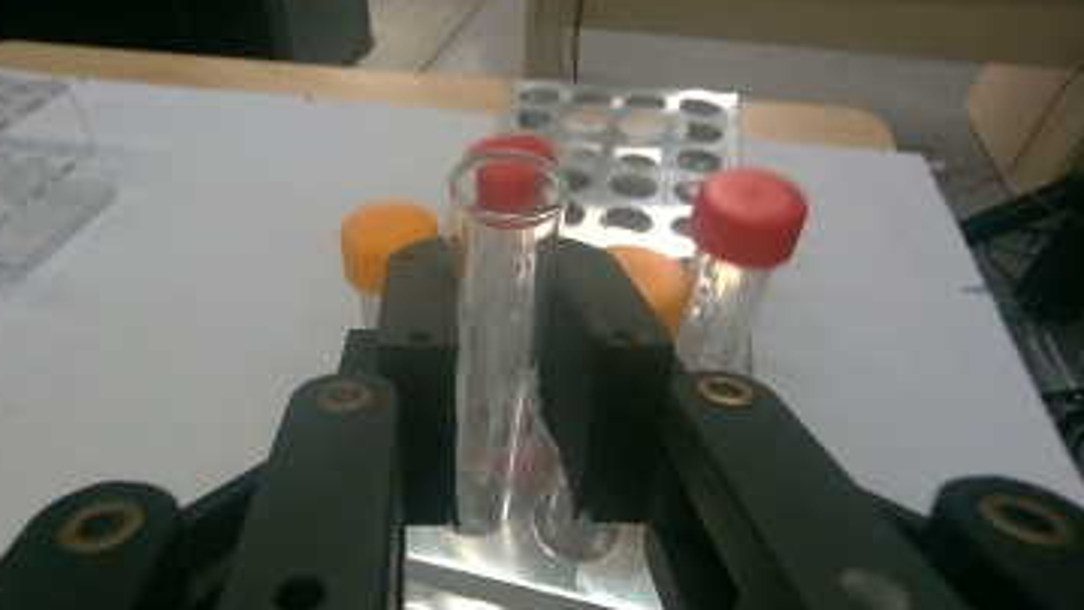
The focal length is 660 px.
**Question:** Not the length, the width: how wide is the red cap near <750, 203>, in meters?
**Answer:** 0.020 meters.

